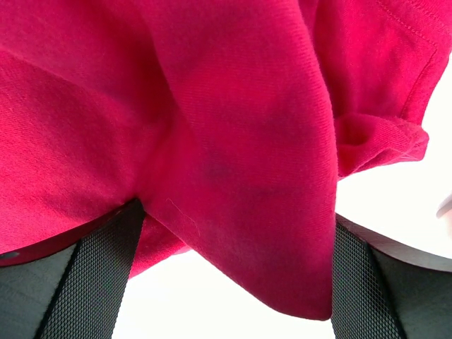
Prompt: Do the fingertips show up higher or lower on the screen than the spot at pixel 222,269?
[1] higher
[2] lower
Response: [1] higher

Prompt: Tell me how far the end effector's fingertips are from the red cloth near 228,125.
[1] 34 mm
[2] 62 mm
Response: [2] 62 mm

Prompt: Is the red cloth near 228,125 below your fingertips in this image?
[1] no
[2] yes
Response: [1] no

